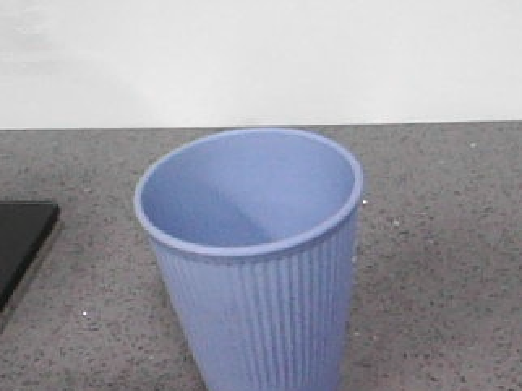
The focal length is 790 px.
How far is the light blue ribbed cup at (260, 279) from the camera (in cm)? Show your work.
True size ≈ 7.0 cm
Endpoints: (161, 268), (349, 290)
Apparent size = √((349 − 161)² + (290 − 268)²) = 189 px
Distance = focal length × true size / apparent size = 790 × 7.0 / 189 = 29.3 cm
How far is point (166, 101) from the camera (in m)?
0.55
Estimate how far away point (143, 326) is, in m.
0.40
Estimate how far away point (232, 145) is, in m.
0.31
